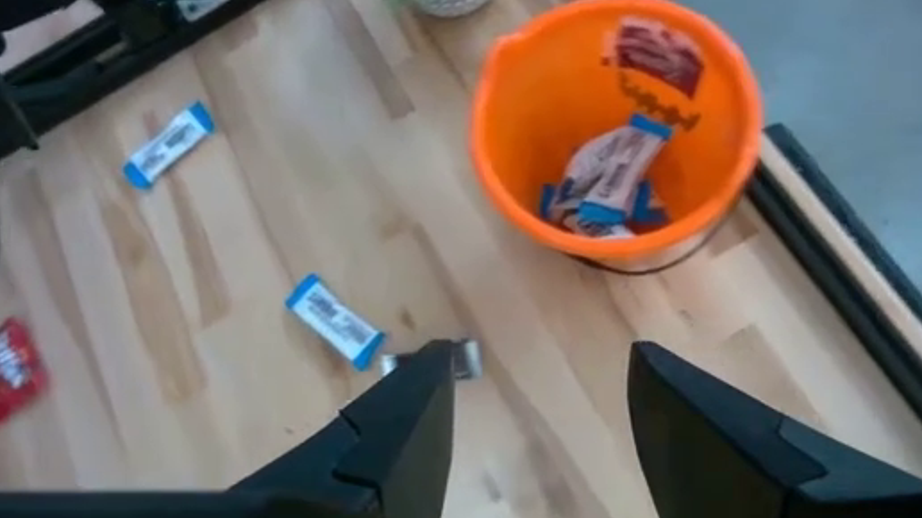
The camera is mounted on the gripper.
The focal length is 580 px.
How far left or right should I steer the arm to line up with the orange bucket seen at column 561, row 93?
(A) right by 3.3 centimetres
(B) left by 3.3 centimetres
(A) right by 3.3 centimetres
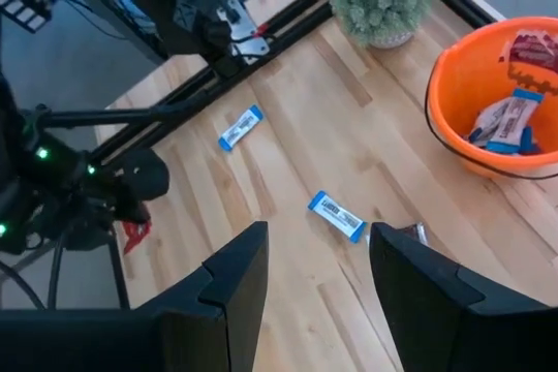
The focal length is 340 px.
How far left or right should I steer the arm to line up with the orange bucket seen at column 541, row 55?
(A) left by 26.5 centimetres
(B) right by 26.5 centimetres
(B) right by 26.5 centimetres
